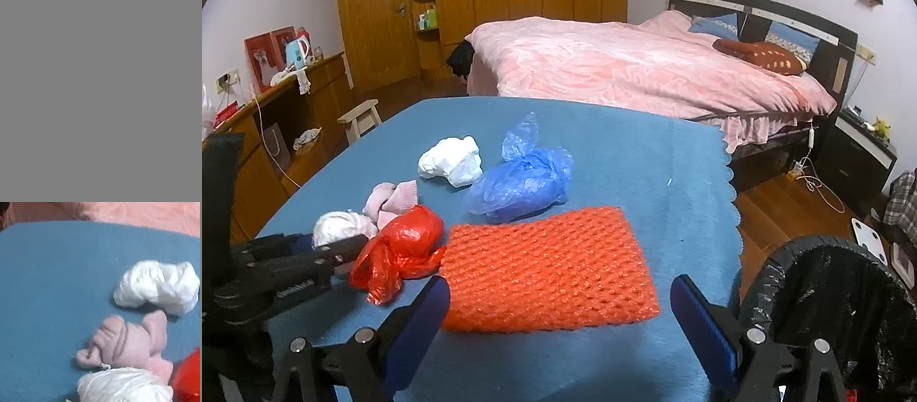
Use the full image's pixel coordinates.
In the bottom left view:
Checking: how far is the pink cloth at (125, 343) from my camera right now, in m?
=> Roughly 0.136 metres
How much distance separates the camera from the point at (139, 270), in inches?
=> Roughly 8.5 inches
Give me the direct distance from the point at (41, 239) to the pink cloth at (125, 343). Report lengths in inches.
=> Roughly 10.9 inches
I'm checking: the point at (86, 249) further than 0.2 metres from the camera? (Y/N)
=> Y
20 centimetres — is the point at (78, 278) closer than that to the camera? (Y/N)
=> N
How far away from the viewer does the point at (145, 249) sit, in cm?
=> Roughly 33.6 centimetres
